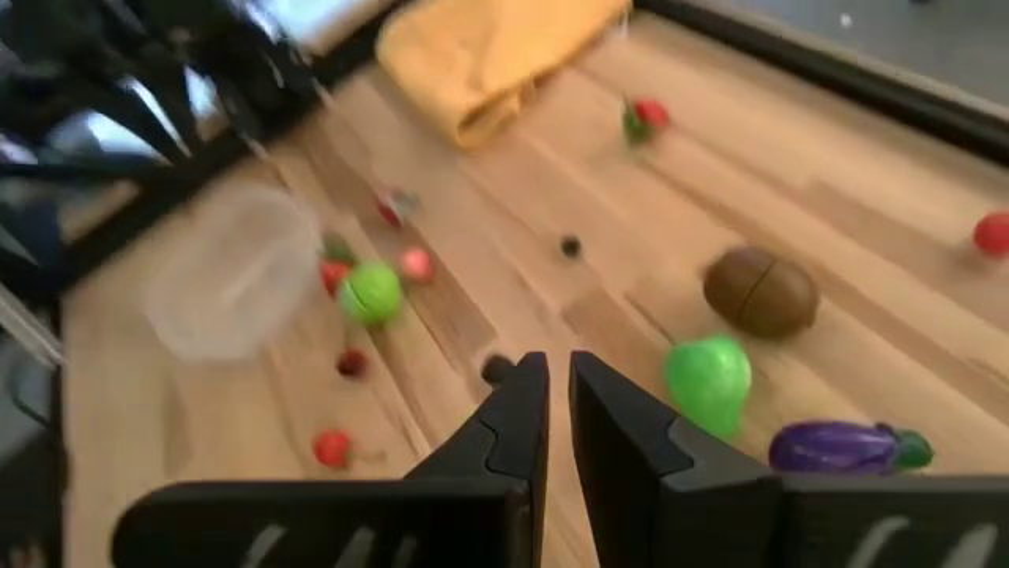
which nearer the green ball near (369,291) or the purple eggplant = The purple eggplant
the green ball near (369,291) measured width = 2.0 in
